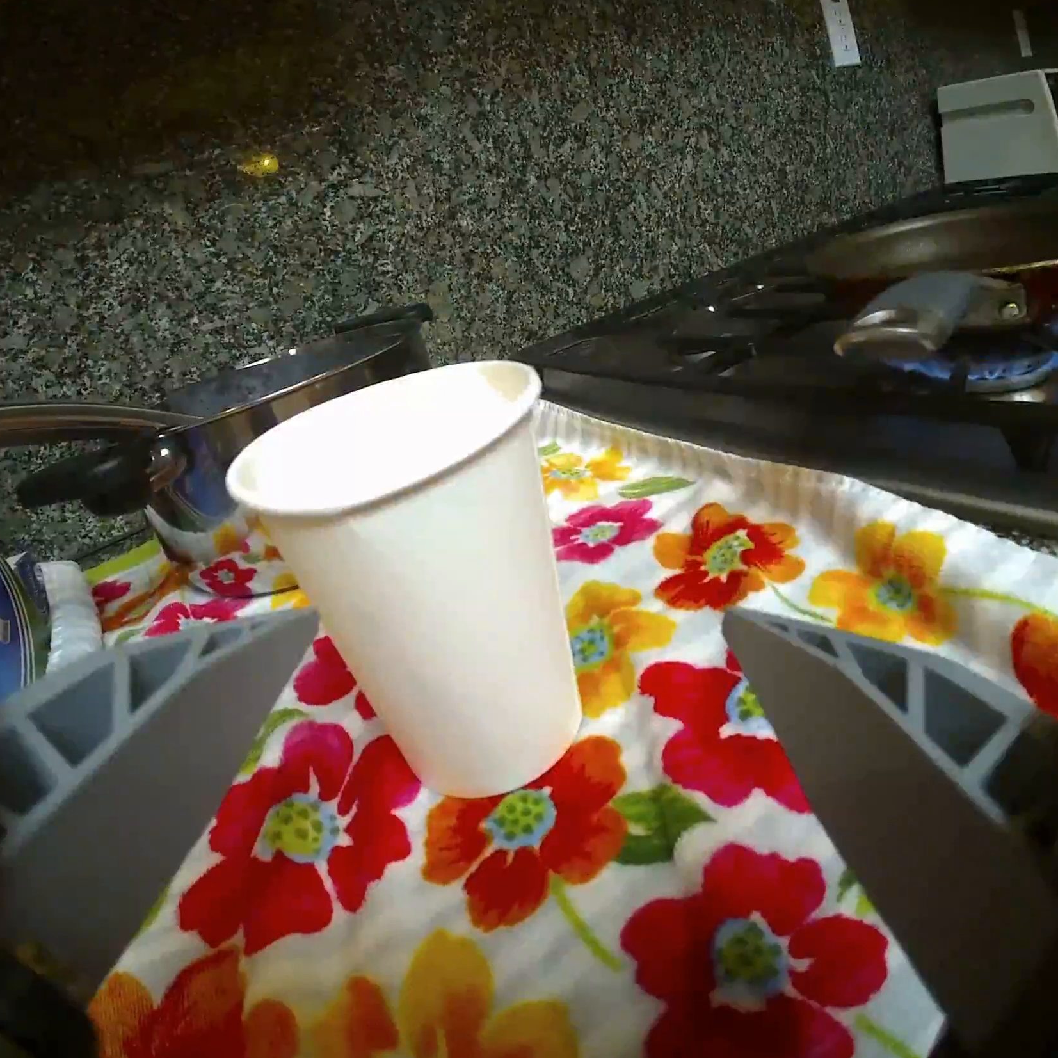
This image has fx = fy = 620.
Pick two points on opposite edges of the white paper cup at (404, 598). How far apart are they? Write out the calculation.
Real size ≈ 12.1 cm
Edge pixels: (378, 384), (427, 785)
Size in the image = √((427 - 378)² + (785 - 384)²) = 404 px
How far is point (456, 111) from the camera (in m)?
0.589
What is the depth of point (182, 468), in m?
0.294
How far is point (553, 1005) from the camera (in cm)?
11.3
